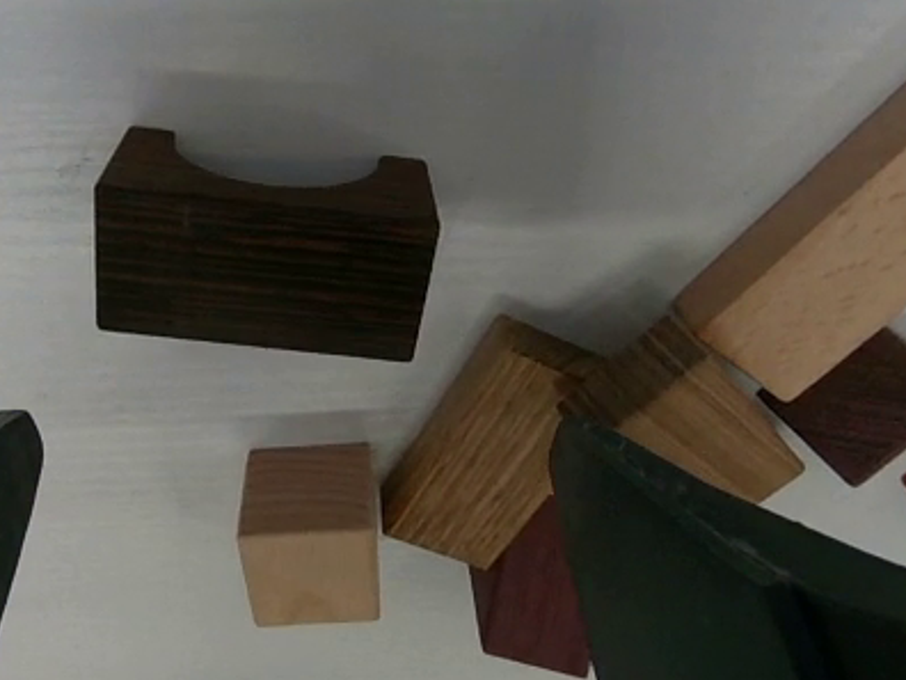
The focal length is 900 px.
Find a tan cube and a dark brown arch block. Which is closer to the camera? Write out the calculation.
Tan cube: at (307, 511), depth ≈ 19.9 cm
Dark brown arch block: at (207, 255), depth ≈ 15.8 cm
Comparison: 15.8 < 19.9
Closer to the camera: dark brown arch block
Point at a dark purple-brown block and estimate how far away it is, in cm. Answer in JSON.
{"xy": [881, 397], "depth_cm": 19.3}
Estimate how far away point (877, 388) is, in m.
0.19
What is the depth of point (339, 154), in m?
0.18
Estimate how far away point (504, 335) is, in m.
0.19
